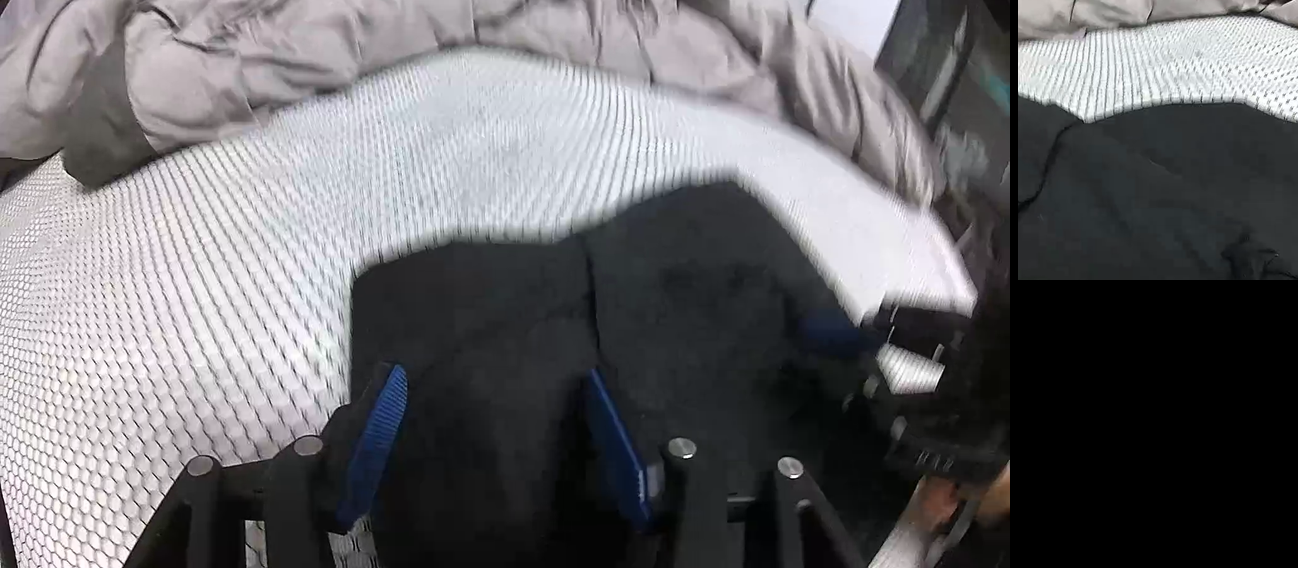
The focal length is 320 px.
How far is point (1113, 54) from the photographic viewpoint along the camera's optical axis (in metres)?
0.37

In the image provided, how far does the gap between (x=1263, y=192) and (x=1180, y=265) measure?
0.172 feet

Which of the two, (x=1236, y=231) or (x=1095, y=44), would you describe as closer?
(x=1236, y=231)

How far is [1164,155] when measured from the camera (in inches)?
6.18

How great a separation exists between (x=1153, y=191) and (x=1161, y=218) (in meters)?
0.01

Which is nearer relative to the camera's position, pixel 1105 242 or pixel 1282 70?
pixel 1105 242

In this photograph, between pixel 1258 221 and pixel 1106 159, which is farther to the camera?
pixel 1106 159

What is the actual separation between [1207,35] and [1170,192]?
30.2cm

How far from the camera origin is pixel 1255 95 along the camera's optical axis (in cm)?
27.7

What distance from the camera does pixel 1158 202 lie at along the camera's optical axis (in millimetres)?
135

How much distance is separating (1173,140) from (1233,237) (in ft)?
0.20

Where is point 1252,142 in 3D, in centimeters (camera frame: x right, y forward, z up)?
(4.6, 15.5, 0.0)

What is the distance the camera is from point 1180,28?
0.41m

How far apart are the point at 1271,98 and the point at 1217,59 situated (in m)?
0.09

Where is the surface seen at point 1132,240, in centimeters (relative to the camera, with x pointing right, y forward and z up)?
(-1.1, 12.5, -4.0)

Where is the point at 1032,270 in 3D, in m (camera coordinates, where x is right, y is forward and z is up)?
(-0.054, 0.120, -0.052)

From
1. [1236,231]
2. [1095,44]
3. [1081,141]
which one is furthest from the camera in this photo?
[1095,44]

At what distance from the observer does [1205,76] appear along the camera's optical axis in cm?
30.9

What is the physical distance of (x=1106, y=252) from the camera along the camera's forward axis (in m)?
0.12

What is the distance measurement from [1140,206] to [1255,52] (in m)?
0.27

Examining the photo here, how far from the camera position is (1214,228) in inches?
4.83

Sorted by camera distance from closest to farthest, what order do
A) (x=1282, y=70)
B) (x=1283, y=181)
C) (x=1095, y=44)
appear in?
(x=1283, y=181)
(x=1282, y=70)
(x=1095, y=44)

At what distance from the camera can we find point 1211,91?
283mm
